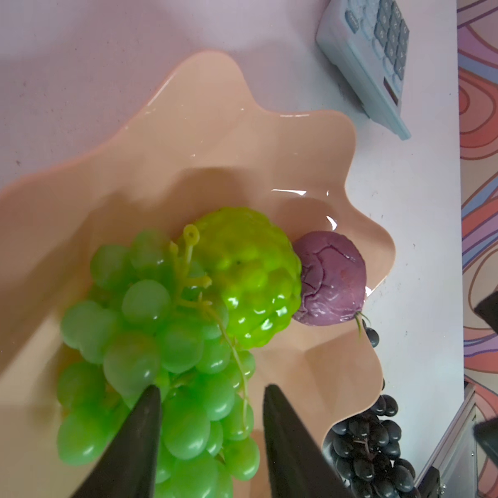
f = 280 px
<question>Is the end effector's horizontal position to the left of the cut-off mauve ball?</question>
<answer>yep</answer>
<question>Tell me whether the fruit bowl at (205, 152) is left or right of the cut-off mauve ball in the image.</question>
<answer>left</answer>
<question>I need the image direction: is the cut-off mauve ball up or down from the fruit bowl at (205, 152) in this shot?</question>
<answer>down</answer>
